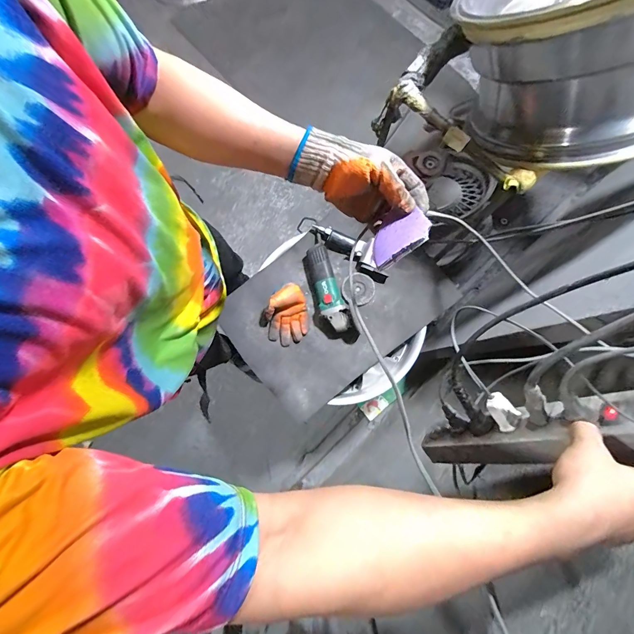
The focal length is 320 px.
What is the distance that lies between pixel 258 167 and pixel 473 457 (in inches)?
19.08

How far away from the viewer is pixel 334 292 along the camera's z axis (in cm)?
87.5

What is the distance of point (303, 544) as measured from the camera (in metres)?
0.22

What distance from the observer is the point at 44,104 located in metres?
0.21

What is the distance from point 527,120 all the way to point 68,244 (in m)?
0.75

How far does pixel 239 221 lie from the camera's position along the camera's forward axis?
4.383 ft

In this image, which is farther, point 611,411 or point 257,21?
point 257,21

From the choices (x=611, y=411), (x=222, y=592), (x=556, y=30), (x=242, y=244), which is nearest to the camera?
(x=222, y=592)

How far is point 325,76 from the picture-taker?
1.78 m

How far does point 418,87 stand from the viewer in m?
0.67

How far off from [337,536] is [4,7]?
1.281ft

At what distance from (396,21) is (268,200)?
1095 mm

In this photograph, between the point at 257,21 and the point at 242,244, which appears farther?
the point at 257,21

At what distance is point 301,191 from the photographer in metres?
1.39

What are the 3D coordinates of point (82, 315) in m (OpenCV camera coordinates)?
(-0.170, -0.001, 0.236)

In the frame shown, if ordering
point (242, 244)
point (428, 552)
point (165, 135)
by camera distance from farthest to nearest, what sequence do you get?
1. point (242, 244)
2. point (165, 135)
3. point (428, 552)

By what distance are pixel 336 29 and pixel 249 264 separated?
1349 mm

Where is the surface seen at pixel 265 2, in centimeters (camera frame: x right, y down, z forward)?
(-26.6, -161.7, 166.7)

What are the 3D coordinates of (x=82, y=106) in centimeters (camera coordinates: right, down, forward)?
(-17.1, -15.4, 23.7)

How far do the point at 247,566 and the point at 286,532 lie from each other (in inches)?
1.35

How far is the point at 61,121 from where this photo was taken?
0.22 m

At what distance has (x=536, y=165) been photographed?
610mm

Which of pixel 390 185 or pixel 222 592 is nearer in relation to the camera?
pixel 222 592
